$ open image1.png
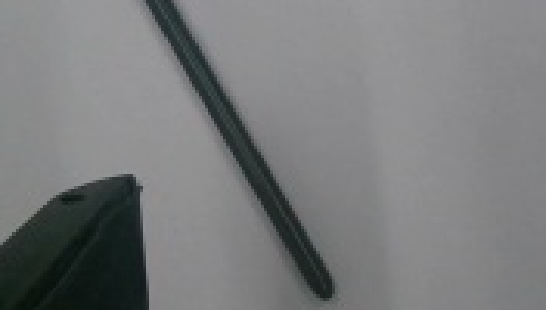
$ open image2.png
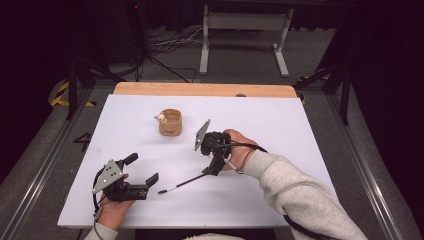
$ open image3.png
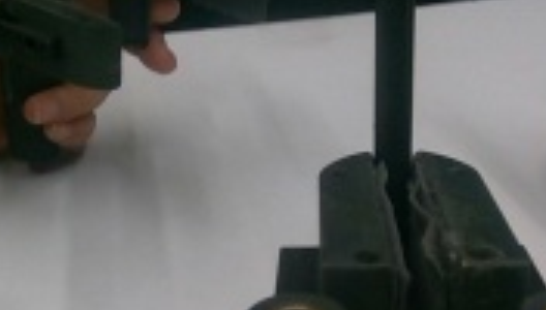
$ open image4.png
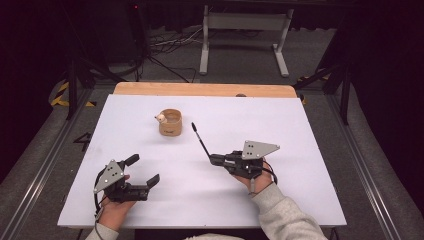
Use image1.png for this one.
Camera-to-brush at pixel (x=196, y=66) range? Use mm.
165 mm
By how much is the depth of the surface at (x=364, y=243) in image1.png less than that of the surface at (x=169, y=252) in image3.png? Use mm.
120 mm
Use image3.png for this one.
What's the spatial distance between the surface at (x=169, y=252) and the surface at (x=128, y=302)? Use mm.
31 mm
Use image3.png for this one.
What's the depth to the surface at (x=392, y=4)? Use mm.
87 mm
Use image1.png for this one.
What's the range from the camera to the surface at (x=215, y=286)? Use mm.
164 mm
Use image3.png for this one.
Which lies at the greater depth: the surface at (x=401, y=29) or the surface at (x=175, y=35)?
the surface at (x=175, y=35)
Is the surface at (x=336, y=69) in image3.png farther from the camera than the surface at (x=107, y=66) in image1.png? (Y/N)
Y
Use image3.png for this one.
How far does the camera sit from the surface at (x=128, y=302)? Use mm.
260 mm
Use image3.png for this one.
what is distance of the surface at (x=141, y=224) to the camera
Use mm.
303 mm
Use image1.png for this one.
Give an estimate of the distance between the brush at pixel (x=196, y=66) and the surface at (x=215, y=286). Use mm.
53 mm
